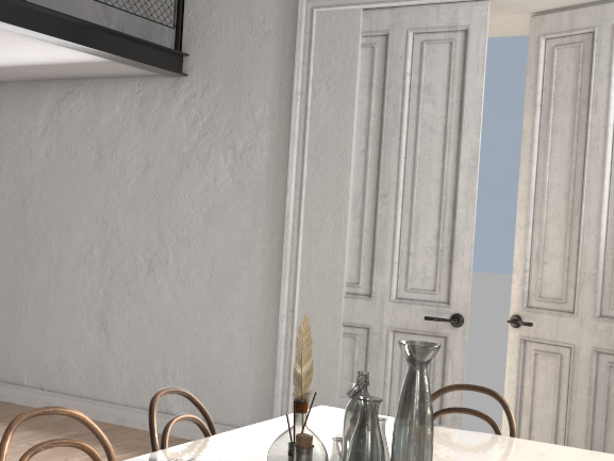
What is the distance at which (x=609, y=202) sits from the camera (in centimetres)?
529

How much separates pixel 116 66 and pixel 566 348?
11.0 ft

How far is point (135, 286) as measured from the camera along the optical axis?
21.5 feet

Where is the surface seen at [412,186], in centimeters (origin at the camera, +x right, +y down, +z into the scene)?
(62, -26, 566)

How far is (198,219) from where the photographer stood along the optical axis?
633cm

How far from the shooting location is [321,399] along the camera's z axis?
585 cm

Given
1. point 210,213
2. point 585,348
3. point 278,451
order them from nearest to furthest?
1. point 278,451
2. point 585,348
3. point 210,213

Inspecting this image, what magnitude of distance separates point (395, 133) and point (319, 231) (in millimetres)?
761

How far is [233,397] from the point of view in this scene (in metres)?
6.16

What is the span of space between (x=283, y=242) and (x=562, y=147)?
175cm

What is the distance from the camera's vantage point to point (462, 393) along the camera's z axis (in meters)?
5.46

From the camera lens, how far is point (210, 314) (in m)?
6.26

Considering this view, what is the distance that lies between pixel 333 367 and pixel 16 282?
275 centimetres

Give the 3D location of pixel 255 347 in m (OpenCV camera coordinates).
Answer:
(-0.33, 0.76, 6.09)

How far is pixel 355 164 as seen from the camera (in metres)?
5.84

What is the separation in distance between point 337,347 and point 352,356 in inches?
4.1

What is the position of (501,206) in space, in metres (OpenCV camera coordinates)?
(9.48, -1.18, 46.88)

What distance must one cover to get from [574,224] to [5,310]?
13.9 ft

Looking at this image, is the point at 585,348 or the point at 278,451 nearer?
the point at 278,451

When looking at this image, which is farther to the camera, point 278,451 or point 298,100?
point 298,100

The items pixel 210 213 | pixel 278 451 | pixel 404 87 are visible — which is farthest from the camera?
pixel 210 213

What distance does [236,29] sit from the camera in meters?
6.23

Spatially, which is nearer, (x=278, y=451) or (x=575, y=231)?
(x=278, y=451)
